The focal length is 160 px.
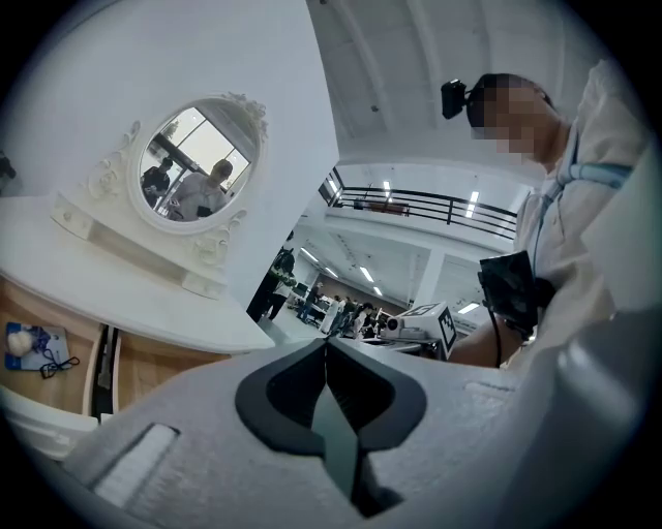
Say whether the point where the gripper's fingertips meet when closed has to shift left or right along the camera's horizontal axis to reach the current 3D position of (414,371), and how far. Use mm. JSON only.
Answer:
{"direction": "right", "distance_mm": 31}

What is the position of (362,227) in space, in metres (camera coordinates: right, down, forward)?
(0.657, -0.680, 2.984)

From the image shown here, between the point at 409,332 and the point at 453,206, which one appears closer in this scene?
the point at 409,332

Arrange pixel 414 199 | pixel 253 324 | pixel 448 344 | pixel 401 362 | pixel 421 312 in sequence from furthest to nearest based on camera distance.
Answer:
pixel 414 199, pixel 253 324, pixel 421 312, pixel 448 344, pixel 401 362

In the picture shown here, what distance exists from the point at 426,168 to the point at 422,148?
0.550m

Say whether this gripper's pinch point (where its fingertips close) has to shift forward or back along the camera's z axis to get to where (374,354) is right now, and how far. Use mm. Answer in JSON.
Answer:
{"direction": "back", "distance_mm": 33}

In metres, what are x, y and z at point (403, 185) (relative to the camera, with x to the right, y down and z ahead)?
(2.067, -2.130, 3.814)

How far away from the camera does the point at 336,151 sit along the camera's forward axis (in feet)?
3.655

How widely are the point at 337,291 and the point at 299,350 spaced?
495.3cm

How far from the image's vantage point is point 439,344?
0.159 metres

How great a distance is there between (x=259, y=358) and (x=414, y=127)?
5063 mm

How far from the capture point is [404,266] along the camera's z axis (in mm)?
3535

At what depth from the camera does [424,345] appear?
0.164 m

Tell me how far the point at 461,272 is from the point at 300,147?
10.380ft

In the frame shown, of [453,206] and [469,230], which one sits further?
[453,206]

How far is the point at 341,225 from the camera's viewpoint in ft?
10.549

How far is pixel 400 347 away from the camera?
0.162 meters

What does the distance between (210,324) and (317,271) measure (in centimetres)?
455.2

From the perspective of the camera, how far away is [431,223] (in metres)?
2.363

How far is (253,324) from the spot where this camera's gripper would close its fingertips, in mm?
603

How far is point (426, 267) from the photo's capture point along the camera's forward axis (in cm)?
210.7

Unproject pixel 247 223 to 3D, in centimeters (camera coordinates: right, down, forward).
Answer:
(-40.6, -19.4, 71.7)

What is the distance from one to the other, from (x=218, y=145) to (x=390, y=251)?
3.296 m

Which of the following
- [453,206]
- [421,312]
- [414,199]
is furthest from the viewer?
[414,199]

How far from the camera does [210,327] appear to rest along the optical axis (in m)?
0.373

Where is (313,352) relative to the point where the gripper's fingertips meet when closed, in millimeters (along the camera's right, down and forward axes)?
(-17, 3, -21)
